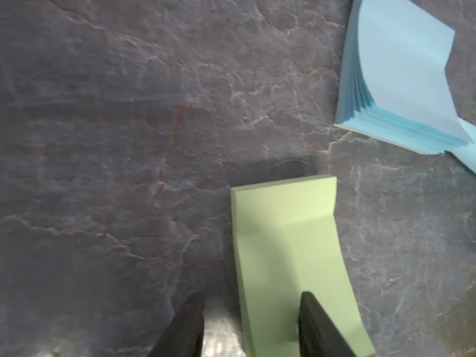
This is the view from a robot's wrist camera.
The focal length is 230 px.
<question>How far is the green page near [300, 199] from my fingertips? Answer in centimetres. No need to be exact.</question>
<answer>5 cm.</answer>
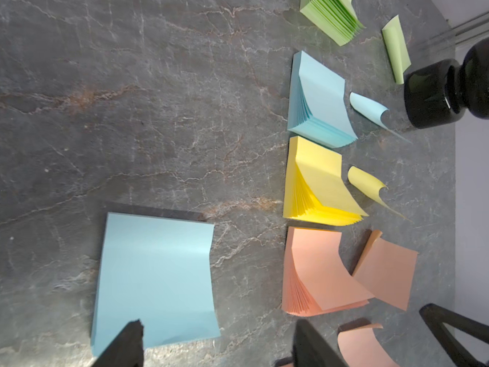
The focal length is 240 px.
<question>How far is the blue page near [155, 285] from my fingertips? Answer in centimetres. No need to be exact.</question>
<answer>8 cm.</answer>
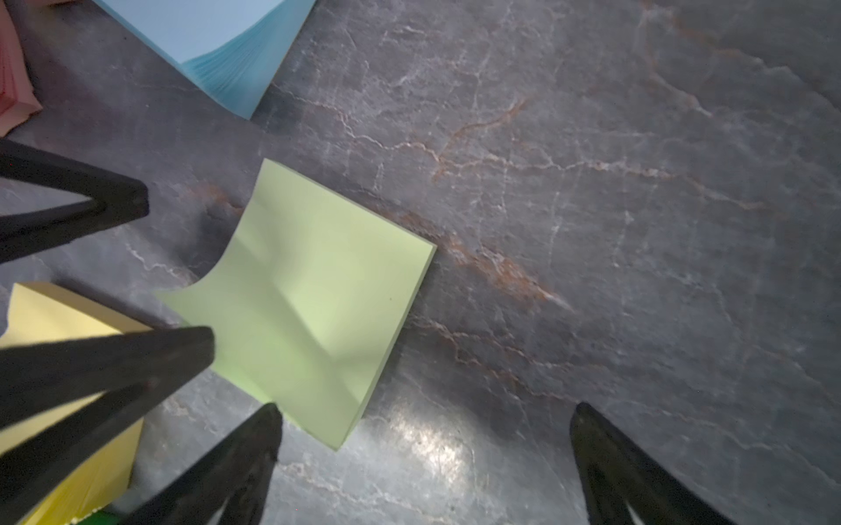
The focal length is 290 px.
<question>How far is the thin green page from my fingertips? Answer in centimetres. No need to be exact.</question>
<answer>6 cm.</answer>
